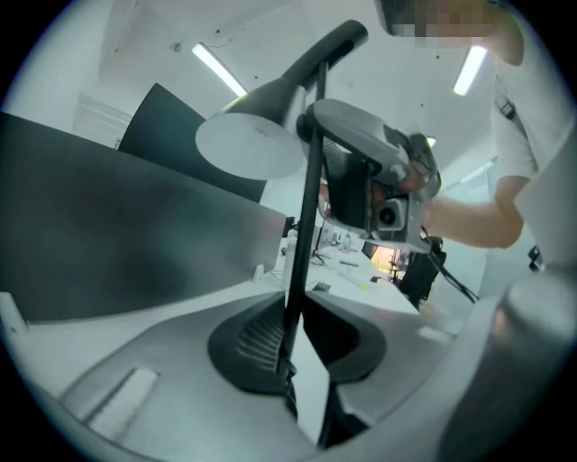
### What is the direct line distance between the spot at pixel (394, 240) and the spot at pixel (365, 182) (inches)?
2.8 in.

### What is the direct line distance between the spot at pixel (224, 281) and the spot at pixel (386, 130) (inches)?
16.5 in.

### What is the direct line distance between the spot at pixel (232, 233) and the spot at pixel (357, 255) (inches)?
68.7 in.

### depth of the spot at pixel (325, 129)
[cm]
8.7 cm.

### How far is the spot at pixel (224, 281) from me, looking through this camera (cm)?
33.1 cm.

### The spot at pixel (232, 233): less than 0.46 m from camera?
Yes.

